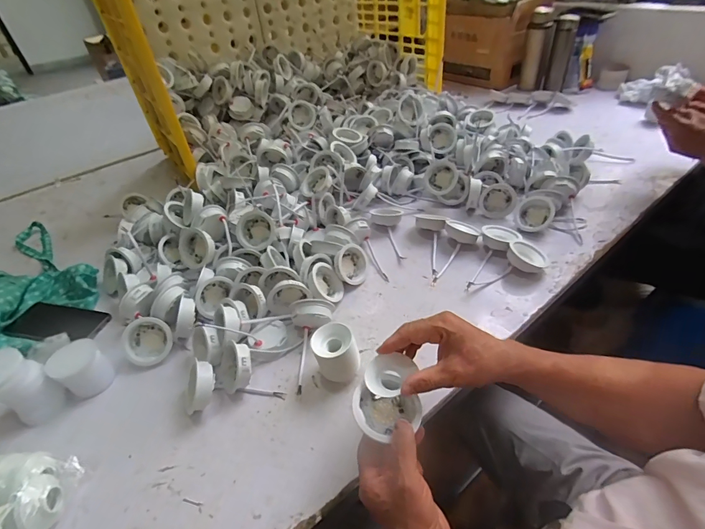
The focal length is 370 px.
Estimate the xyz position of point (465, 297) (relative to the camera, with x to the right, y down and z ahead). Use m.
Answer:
(0.188, 0.055, 0.625)

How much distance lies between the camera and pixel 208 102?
1056 mm

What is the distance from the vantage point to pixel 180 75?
1001 mm

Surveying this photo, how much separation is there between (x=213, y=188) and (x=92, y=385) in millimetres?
431

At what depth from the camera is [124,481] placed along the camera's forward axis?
0.46 metres

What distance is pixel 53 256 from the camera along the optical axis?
82.9cm

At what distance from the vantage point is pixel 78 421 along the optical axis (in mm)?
526

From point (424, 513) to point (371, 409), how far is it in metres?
0.11

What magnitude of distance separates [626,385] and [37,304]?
35.93 inches

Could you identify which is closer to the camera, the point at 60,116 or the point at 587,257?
the point at 587,257

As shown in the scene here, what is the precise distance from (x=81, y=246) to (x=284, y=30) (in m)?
0.89

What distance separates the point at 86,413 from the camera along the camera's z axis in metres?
0.54

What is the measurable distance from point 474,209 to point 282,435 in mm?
582

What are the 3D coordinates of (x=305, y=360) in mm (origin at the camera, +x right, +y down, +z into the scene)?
(-70, 143, 555)

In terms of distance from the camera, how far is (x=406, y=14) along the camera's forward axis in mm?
1152

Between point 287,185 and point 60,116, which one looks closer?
point 287,185

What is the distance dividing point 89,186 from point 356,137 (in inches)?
30.94

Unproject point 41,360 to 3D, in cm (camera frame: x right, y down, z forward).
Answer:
(-47.8, 14.7, 57.4)

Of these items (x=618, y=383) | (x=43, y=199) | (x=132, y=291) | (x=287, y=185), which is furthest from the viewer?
(x=43, y=199)

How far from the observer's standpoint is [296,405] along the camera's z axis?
509 millimetres

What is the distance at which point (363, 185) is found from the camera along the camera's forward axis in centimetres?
84.9

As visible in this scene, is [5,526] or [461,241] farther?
[461,241]

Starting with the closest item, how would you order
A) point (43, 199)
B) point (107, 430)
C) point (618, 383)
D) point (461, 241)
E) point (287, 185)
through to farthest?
point (618, 383), point (107, 430), point (461, 241), point (287, 185), point (43, 199)
